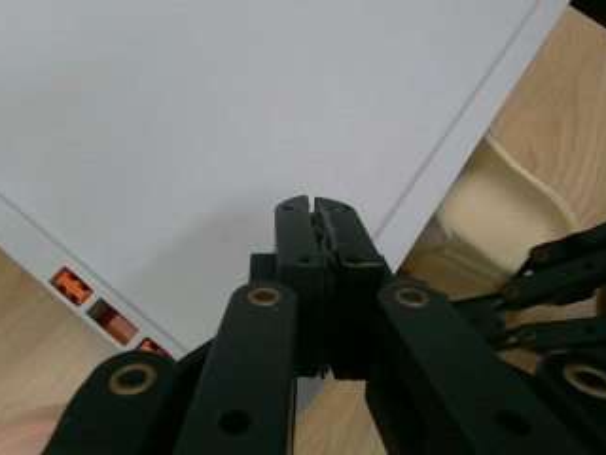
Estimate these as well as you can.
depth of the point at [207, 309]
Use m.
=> Depth: 0.103 m.
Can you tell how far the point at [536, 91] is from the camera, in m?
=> Around 0.400 m.
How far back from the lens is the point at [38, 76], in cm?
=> About 11.5 cm from the camera.
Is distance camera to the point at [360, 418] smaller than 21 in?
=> yes
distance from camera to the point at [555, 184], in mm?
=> 361 mm.
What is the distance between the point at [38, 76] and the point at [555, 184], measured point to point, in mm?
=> 380 mm
